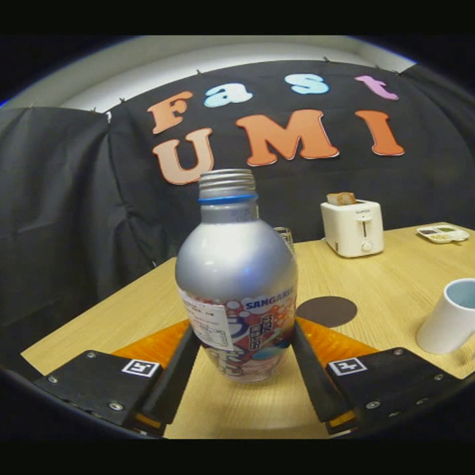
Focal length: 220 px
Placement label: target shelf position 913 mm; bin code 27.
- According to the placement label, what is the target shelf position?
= The target shelf position is 913 mm.
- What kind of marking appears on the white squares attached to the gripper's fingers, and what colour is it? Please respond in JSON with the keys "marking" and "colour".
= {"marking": "blocky square marker pattern", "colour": "black"}
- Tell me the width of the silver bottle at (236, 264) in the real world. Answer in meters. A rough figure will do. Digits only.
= 0.06
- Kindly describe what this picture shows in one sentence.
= A gripper is positioned around a silver bottle on a wooden table, with a toaster, a mug and a small dish nearby and colourful letters on a black cloth behind.
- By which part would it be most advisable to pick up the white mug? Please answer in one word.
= Handle
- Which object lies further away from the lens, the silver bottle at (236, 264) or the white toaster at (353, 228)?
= white toaster
